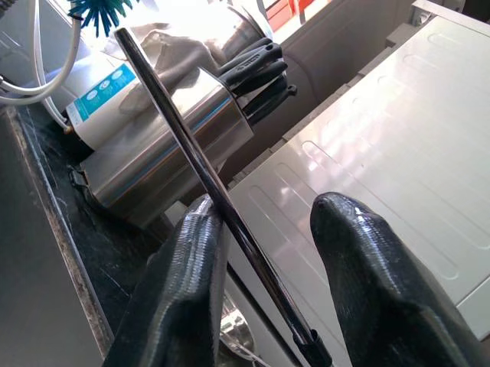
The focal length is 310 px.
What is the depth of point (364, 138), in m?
0.704
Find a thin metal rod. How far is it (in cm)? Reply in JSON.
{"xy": [286, 306], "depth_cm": 9.2}
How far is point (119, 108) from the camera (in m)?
0.438
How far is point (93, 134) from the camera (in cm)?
44.9
